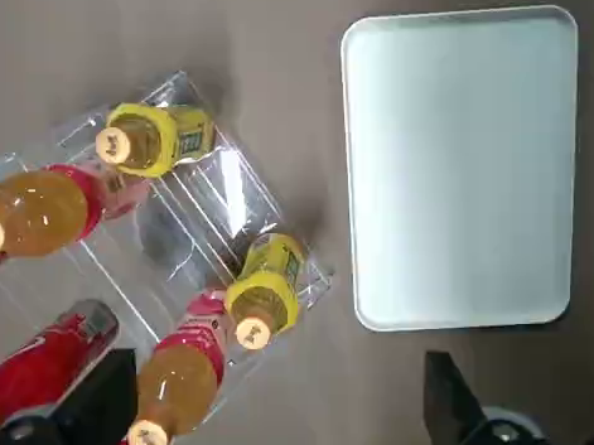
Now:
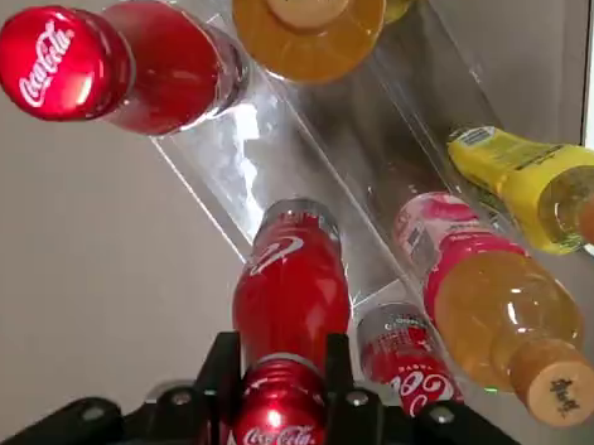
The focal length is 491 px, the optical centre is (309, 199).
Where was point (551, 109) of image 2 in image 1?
[329, 216]
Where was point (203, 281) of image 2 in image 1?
hidden
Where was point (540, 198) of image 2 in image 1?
[231, 307]
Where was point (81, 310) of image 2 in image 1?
out of view
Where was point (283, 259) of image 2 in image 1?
[16, 357]
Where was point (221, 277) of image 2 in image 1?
hidden
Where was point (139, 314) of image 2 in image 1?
hidden
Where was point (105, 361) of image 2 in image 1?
hidden
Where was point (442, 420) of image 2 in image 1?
on the gripper
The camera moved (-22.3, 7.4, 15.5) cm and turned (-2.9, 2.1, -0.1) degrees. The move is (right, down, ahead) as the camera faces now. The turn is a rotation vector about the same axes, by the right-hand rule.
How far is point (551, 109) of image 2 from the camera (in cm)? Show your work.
Match in image 1: (329, 216)
Lens distortion: small
Without the rotation = (329, 216) rotated by (2.9, -2.1, 0.1) degrees = (311, 191)
Shift in x = 311 - 551 = -240 px
Pixels from centre = 311 - 309 = 2 px
Depth = (focal length * move right - pixels from centre * move ahead) / shift = (491 * (-22.3) - 2 * 15.5) / (-240) = (-10949.3 - 31) / (-240) = -10980.3 / (-240) = 45.8 cm
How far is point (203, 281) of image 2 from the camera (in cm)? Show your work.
Match in image 1: hidden, so can't triangulate
Depth by eye: about 49.2 cm
